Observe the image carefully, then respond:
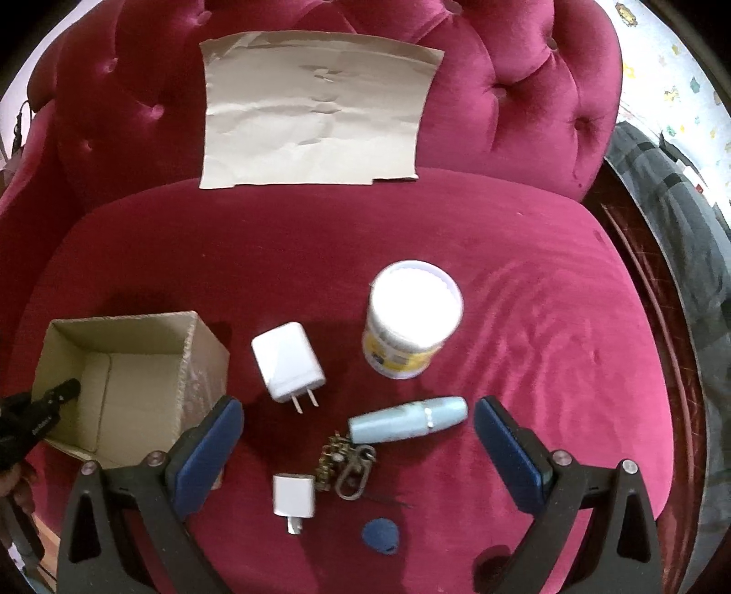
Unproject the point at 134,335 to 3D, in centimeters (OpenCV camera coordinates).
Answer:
(-18.6, 1.5, 17.6)

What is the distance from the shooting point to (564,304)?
0.860 ft

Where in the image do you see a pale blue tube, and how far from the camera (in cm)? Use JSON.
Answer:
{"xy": [406, 422], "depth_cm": 18.4}

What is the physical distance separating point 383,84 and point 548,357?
376 millimetres

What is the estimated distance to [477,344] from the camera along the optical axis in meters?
0.235

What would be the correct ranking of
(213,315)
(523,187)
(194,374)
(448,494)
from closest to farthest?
(194,374) → (448,494) → (213,315) → (523,187)

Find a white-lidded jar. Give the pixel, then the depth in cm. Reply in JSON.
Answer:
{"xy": [411, 320], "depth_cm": 16.2}

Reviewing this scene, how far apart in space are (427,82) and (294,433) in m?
0.424

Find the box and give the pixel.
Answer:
(119,365)

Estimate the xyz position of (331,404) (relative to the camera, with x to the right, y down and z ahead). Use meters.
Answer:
(-0.022, 0.066, 0.208)

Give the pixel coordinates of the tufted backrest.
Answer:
(525, 92)

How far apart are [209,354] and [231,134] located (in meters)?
0.312

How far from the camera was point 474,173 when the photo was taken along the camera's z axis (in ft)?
1.229

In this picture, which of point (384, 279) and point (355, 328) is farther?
point (355, 328)

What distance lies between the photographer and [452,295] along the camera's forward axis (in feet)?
0.543

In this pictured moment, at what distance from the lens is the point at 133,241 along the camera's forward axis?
0.279 metres

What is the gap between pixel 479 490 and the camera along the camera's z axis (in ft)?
0.585

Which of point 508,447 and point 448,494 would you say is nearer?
point 508,447

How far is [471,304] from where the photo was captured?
0.253m

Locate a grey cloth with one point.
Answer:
[685, 219]

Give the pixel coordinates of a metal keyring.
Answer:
[345,465]

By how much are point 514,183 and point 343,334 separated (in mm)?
378

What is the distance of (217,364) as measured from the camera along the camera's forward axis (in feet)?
0.624
